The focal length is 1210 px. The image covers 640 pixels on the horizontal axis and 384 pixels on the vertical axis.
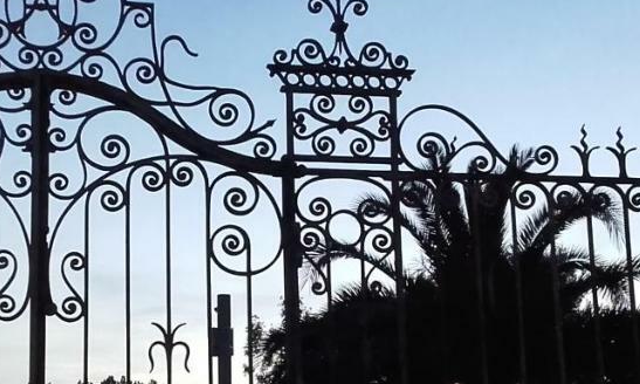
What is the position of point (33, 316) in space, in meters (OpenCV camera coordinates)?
(-1.19, 0.52, 5.02)

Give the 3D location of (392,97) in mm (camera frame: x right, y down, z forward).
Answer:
(335, -432, 5563)

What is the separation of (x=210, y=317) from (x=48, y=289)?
68 centimetres

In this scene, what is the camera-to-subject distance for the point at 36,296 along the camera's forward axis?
199 inches

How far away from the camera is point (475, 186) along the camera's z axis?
216 inches

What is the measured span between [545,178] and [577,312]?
335 inches

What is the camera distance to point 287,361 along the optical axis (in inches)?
202

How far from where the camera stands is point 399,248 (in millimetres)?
5246

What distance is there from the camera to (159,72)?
17.9 ft

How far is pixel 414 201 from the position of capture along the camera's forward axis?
5601 millimetres

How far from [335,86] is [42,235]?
146 cm

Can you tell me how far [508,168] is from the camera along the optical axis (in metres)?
5.50

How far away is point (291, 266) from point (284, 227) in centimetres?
18

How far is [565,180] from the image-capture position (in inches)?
213

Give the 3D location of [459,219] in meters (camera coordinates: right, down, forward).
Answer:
(0.78, 0.16, 6.76)

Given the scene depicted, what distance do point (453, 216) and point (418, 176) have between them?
888 mm

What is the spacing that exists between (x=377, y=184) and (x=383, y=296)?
21.8 ft

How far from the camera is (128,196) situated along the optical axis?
5276mm
